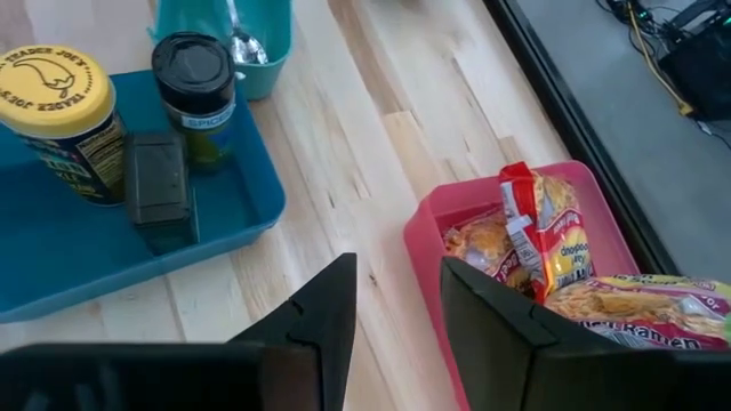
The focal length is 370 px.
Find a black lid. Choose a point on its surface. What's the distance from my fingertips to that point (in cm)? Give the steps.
Where the fingertips would meet: pixel (401, 269), depth ≈ 10.9 cm
Black lid: pixel (191, 57), depth ≈ 21.2 cm
Forward = object depth − fingertip depth = 21.2 − 10.9 = 10.3 cm
Right of the fingertips ≈ -11.1 cm
Down from the fingertips ≈ -10.4 cm
Distance = √(forward² + right² + down²) = √(10.3² + (-11.1)² + (-10.4)²) = 18.4 cm
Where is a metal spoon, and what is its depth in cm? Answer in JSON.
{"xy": [247, 49], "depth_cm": 32.4}
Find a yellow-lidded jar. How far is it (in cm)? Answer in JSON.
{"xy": [57, 89], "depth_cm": 17.6}
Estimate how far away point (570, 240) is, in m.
0.305
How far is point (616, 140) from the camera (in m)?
1.919
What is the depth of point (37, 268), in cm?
24.0
